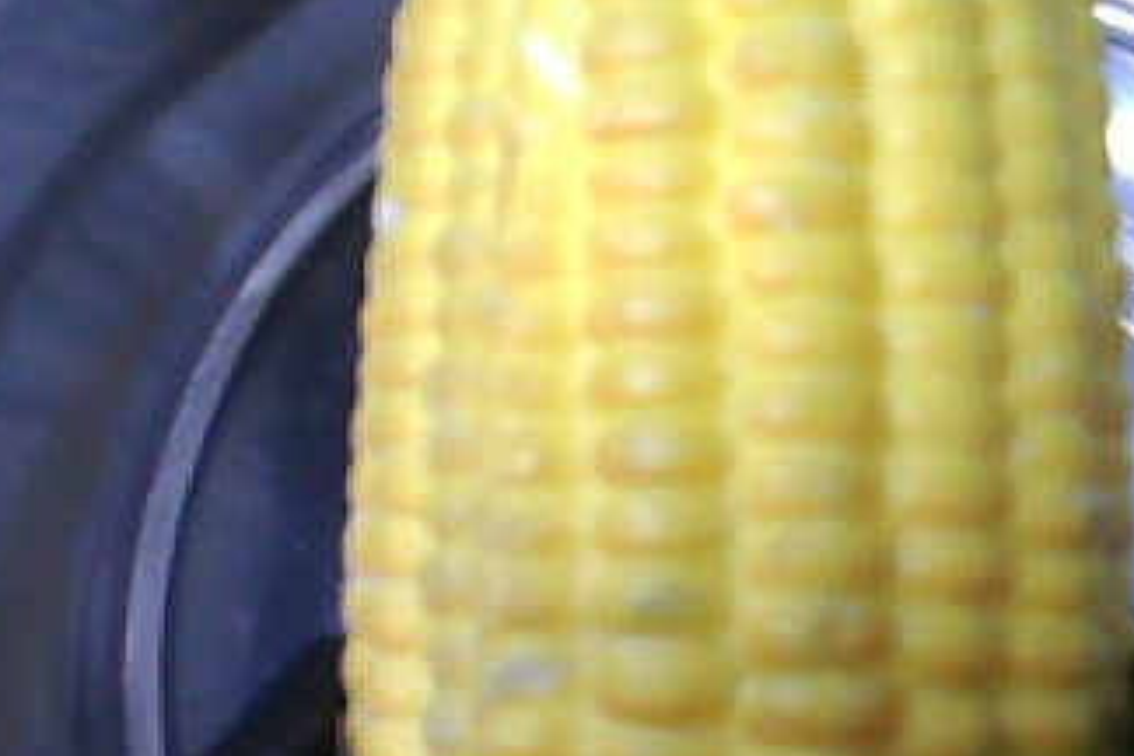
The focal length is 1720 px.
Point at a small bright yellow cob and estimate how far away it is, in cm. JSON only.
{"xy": [743, 631], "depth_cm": 8.9}
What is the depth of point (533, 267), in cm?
9.5
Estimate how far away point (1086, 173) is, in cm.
10.4
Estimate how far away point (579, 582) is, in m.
0.090
